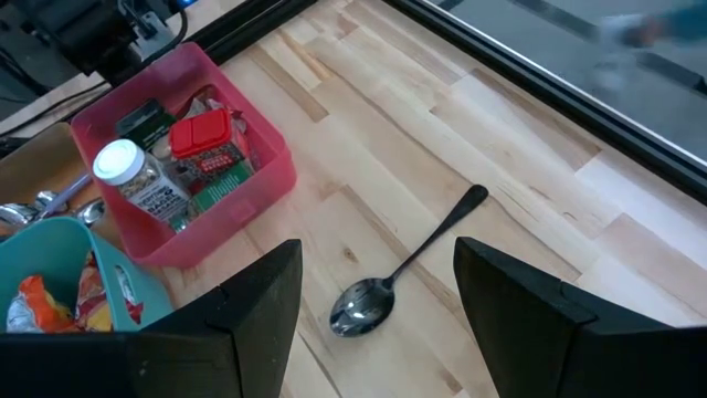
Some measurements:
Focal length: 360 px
Right now, the jar at [126, 167] is 31.9 cm from the gripper tips.
The off-center distance of the pink bin at [251, 200] from the gripper centerline is 11.7 cm left.
For the jaws to reach the spoon at [361, 309], they need to travel 0.2 cm left, 15.2 cm down and 17.3 cm forward.
Measured along the approach axis, the fingertips are short of the pink bin at [251, 200] by 26.2 cm.
